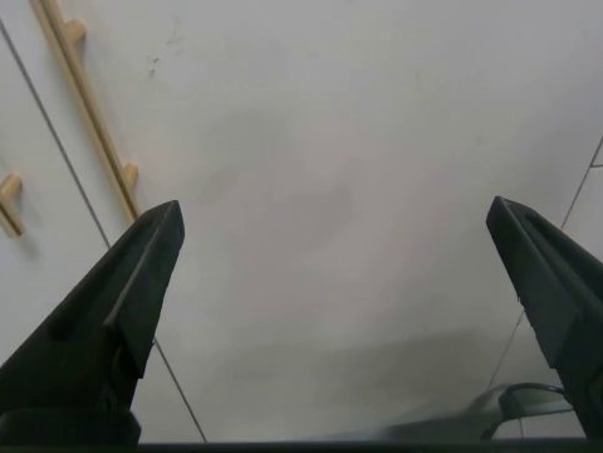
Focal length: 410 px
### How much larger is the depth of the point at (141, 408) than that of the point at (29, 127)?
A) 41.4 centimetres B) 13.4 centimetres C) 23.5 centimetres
C

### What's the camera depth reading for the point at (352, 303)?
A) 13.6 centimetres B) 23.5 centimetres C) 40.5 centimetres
C

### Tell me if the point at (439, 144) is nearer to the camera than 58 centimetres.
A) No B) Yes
B

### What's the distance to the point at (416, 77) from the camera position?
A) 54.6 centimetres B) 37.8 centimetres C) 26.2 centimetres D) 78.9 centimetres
C

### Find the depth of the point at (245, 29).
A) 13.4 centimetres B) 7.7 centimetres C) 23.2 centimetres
C

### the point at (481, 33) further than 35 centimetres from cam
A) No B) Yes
A

